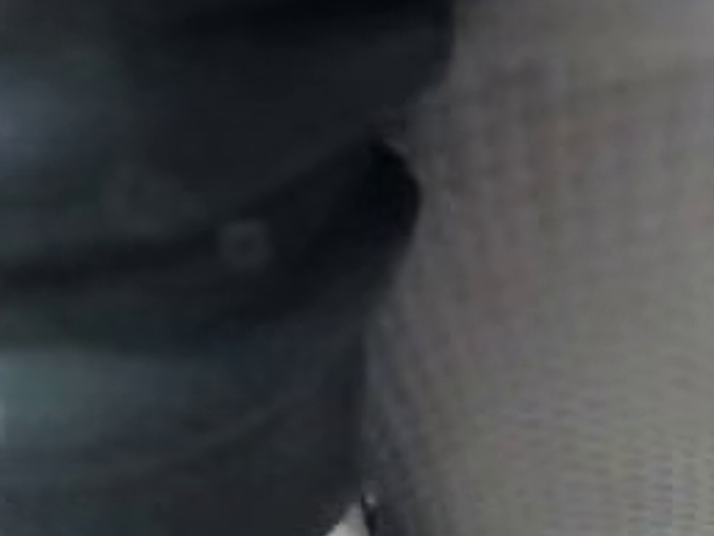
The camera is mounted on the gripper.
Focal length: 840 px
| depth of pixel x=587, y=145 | 2.4 inches |
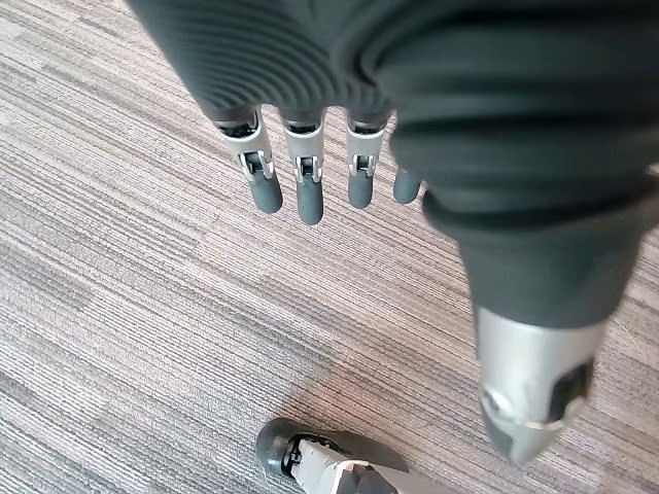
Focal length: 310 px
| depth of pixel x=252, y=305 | 16.7 inches |
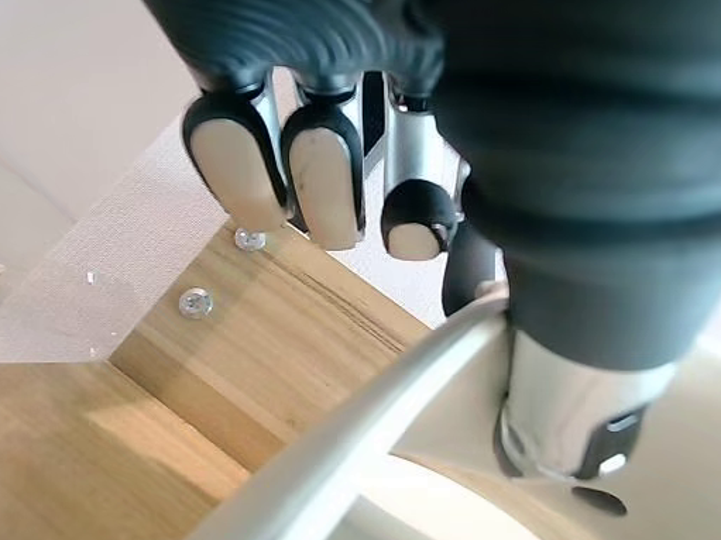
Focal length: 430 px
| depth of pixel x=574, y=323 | 2.4 inches |
